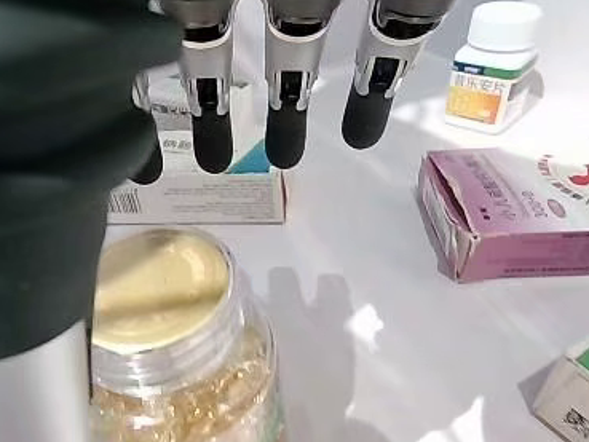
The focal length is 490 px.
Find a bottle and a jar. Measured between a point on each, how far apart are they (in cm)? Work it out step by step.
Bottle: at (492, 69), depth ~ 30.6 cm
Jar: at (187, 401), depth ~ 11.5 cm
Difference in the image plane ~ 22.3 cm
Depth difference = 30.6 - 11.5 = 19.1 cm
Distance = sqrt(difference in the image plane**2 + depth difference**2) = sqrt(22.3**2 + 19.1**2) = 29.4 cm
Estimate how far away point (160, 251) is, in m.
0.123
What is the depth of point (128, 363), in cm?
10.6
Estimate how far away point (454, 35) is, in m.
0.393
